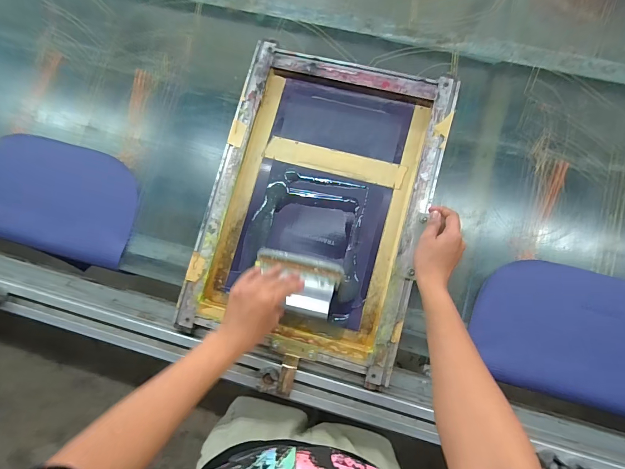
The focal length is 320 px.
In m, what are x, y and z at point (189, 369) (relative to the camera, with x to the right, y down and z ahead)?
(-0.156, 0.172, 0.411)

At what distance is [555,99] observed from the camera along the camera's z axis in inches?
24.69

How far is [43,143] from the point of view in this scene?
0.77 metres

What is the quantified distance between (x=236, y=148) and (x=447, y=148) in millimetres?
409

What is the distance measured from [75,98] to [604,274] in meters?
1.10

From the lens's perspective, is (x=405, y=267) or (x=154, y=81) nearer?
(x=405, y=267)

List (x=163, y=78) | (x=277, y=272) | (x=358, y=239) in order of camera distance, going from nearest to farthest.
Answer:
(x=277, y=272), (x=358, y=239), (x=163, y=78)

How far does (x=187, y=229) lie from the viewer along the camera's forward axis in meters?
0.64

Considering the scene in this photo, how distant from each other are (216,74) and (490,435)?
73.8 centimetres

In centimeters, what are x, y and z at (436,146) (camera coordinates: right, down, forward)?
(23.1, -16.2, 59.8)

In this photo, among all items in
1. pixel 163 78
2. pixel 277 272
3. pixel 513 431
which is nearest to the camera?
pixel 513 431

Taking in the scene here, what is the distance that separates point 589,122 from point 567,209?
0.596 ft

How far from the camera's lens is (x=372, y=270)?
0.60 meters

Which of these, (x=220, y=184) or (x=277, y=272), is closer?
(x=277, y=272)

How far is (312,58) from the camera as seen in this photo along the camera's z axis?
2.102ft

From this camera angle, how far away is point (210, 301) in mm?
617

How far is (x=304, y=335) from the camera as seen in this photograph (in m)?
0.57

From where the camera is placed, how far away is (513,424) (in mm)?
331

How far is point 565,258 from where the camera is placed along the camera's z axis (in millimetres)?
591

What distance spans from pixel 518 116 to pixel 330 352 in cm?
57.9

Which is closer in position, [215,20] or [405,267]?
[405,267]

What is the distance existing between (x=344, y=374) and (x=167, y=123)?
23.59 inches

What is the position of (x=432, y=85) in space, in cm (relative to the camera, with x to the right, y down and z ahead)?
(22.8, -28.4, 61.5)
